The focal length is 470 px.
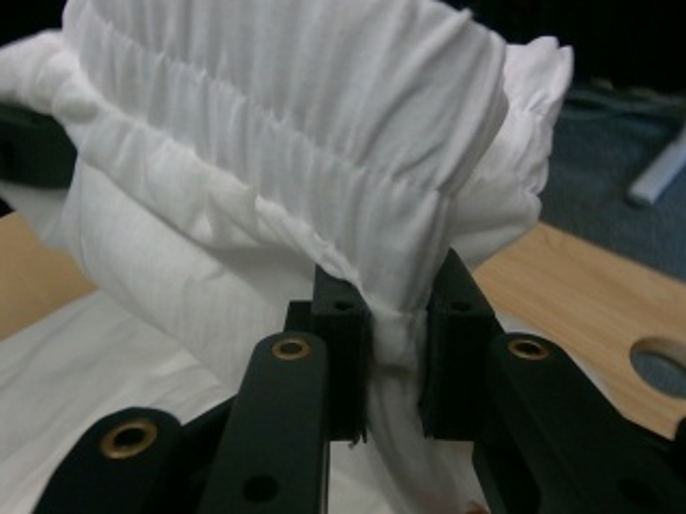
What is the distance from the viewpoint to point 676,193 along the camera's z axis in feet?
4.51

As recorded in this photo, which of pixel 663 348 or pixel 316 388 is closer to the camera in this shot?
pixel 316 388

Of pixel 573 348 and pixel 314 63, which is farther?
pixel 573 348

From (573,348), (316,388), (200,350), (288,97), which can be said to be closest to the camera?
(316,388)

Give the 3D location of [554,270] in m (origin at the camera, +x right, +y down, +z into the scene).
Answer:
(0.172, 0.011, 0.382)

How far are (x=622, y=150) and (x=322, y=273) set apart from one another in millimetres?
1792

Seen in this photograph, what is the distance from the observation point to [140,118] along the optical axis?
12.8 cm

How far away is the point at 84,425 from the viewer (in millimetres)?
304

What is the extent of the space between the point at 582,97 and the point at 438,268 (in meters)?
2.13

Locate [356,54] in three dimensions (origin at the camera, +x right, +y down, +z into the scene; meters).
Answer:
(0.002, -0.035, 0.080)

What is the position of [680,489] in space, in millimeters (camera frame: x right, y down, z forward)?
(34, 24, 48)

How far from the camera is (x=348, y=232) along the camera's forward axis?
8.9 centimetres

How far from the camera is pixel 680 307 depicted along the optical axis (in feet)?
1.14

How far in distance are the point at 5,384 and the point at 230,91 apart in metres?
0.34

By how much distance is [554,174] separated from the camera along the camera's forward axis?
4.901 feet

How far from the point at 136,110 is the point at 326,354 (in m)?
0.10

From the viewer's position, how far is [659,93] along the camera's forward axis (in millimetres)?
1790

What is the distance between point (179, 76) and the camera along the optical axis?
0.368ft

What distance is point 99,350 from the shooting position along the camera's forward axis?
346 millimetres

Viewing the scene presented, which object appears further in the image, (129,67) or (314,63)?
(129,67)

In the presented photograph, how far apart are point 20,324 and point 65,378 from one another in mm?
77

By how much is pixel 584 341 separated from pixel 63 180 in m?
0.33

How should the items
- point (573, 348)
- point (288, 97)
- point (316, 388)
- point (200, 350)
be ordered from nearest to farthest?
point (316, 388), point (288, 97), point (200, 350), point (573, 348)
